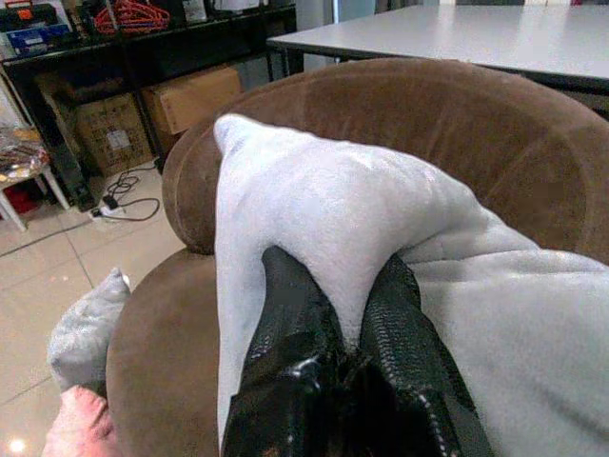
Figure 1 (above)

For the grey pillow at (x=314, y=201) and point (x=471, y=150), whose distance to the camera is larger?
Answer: Point (x=471, y=150).
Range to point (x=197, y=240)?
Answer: 85.9cm.
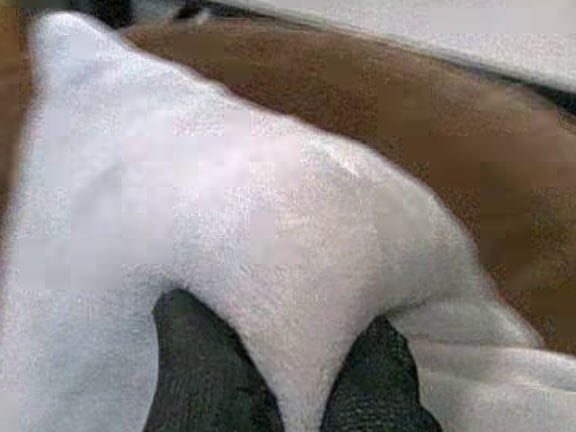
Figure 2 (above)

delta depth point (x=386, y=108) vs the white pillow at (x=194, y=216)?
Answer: 43.1cm.
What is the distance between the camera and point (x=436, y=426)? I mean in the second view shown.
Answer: 6.6cm.
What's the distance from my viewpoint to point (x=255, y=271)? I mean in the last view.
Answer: 7.5cm.
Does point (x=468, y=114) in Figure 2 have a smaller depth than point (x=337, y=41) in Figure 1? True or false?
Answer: True.
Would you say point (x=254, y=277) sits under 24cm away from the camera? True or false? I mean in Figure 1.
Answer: True.
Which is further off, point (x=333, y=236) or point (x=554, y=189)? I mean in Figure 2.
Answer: Point (x=554, y=189).
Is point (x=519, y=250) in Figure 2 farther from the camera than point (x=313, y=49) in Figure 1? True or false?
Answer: False.
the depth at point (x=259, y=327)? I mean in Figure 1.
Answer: 6.6cm.
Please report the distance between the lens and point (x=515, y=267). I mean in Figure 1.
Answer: 10.1cm.
